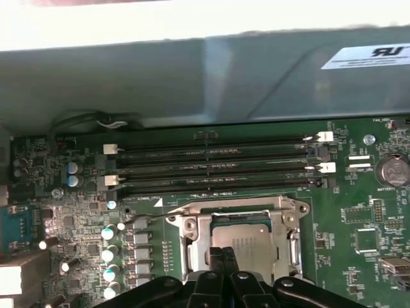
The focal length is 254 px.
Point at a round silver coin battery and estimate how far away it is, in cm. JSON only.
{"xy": [391, 169], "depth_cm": 17.7}
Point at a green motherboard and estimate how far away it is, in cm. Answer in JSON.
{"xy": [359, 219], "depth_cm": 18.2}
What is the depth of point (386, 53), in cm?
7.5
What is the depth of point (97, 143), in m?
0.182
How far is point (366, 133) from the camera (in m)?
0.184
